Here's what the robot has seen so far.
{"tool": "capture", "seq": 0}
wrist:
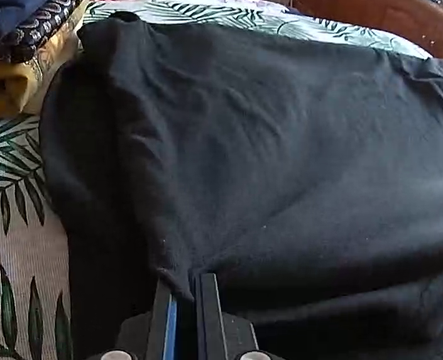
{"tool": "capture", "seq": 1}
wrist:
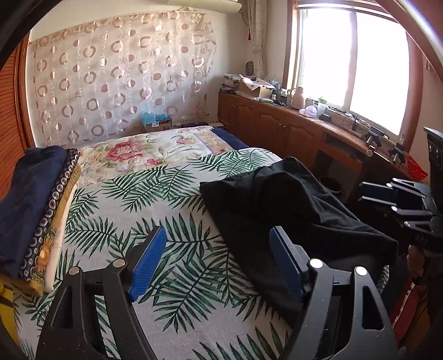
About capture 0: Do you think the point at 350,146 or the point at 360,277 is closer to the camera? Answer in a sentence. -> It looks like the point at 360,277 is nearer.
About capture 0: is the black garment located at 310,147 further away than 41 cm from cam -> Nope
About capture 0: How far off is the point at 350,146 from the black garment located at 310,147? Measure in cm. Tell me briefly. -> About 3.6 cm, straight-line.
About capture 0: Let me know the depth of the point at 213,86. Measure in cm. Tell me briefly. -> Around 25.3 cm.
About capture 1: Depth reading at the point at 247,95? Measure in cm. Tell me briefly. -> 163.3 cm or so.
